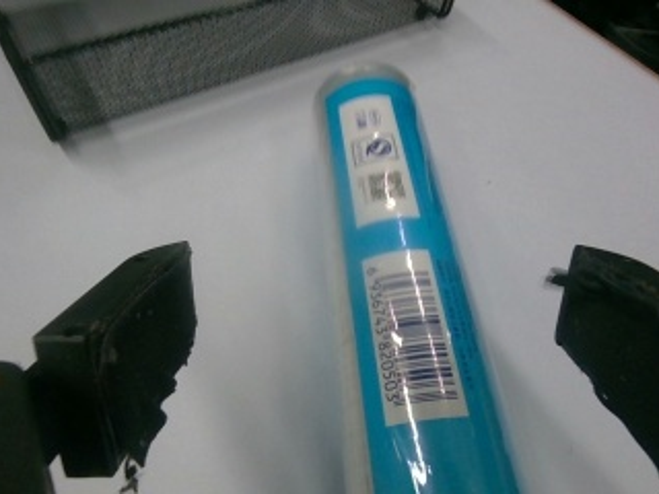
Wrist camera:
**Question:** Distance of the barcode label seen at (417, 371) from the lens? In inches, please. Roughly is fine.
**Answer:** 6 inches

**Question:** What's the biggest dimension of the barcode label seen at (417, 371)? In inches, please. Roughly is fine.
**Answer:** 2 inches

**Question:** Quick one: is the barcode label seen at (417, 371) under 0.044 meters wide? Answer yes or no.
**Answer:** Yes

